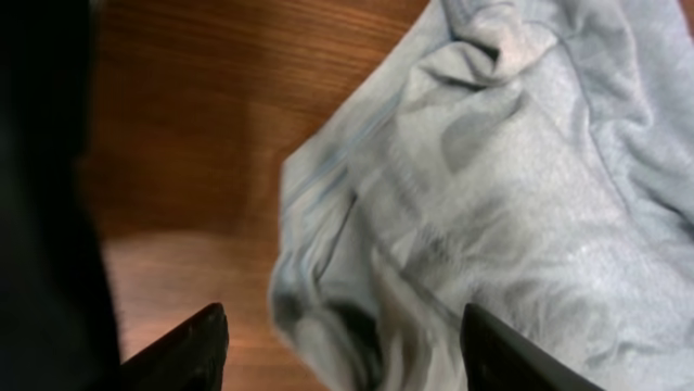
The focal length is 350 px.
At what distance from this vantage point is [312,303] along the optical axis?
0.144 metres

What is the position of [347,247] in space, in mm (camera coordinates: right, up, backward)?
(0, -21, -144)

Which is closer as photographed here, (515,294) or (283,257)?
(283,257)

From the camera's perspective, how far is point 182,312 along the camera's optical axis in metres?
0.132

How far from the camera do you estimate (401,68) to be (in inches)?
5.55

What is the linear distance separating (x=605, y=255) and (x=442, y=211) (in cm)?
9.5

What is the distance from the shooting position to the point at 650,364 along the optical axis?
19.5 cm

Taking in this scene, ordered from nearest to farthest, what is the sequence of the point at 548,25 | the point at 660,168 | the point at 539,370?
1. the point at 539,370
2. the point at 548,25
3. the point at 660,168

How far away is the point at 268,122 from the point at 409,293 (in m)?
0.091

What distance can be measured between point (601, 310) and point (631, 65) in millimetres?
118

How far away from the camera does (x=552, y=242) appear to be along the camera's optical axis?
16.3 cm

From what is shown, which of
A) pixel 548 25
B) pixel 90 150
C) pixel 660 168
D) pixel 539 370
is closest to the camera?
pixel 539 370

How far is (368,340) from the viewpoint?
14.9 cm

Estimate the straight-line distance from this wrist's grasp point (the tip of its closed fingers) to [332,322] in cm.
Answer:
5.3

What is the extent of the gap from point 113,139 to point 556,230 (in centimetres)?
18.6

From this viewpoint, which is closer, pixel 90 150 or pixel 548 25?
pixel 90 150

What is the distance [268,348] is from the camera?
143 millimetres

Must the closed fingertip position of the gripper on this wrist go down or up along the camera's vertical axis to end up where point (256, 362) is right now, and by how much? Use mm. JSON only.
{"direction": "down", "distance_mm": 34}

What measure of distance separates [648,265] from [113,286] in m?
0.251

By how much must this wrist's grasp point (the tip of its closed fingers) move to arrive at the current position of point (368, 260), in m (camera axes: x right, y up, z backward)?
(0.009, 0.007, -0.051)

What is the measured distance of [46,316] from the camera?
12.0 centimetres

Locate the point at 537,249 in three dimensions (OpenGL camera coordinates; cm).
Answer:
(8.8, -2.4, -16.2)

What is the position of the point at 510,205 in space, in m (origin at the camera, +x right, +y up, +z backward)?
(0.072, -0.004, -0.154)

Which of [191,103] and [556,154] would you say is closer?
[191,103]

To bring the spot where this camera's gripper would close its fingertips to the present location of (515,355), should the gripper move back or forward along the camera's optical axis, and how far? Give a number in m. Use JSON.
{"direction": "back", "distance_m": 0.029}

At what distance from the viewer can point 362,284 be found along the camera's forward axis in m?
0.147

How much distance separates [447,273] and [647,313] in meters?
0.128
